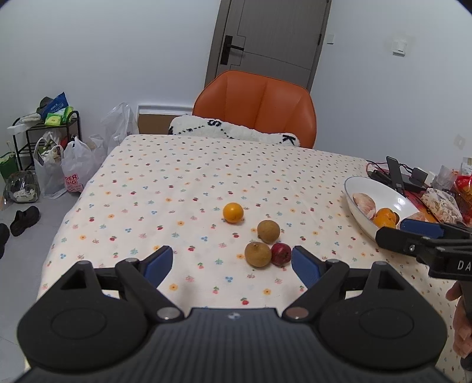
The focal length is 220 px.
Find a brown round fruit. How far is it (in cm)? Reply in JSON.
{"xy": [268, 231], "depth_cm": 24.5}
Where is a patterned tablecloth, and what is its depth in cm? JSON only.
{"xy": [183, 183], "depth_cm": 32.3}
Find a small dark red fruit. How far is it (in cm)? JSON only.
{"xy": [281, 254], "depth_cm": 21.8}
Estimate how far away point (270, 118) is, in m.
0.82
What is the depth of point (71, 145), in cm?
104.4
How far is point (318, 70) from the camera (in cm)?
150.7
